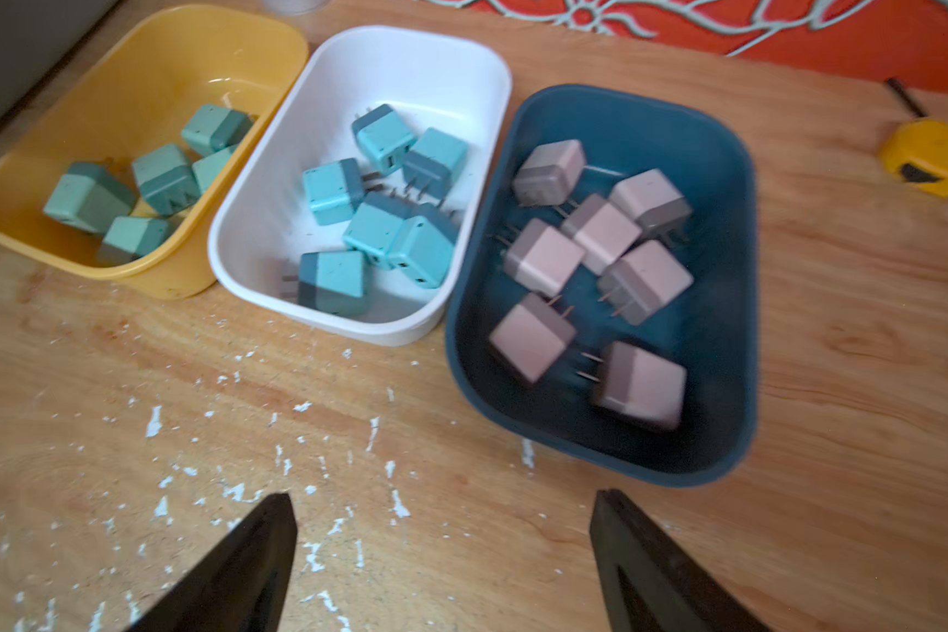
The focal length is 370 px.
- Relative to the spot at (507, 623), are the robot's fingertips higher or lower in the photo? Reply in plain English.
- The robot's fingertips are higher in the photo.
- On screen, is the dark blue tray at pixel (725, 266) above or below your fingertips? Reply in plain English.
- In the shot, the dark blue tray at pixel (725, 266) is above the fingertips.
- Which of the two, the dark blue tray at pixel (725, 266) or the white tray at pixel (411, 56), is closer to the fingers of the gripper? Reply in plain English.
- The dark blue tray — that one's closer.
